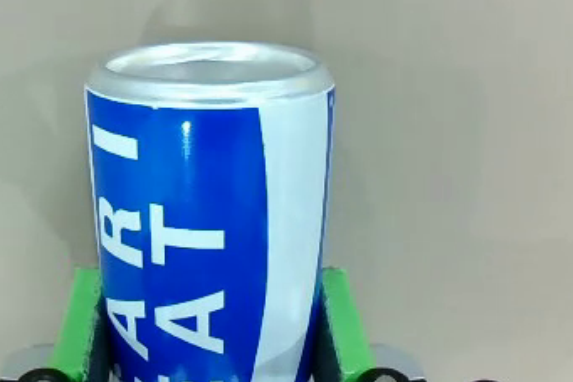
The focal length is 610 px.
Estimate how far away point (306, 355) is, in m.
0.129
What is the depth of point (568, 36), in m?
0.166
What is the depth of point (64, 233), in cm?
16.8
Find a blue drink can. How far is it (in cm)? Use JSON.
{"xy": [209, 132], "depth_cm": 10.4}
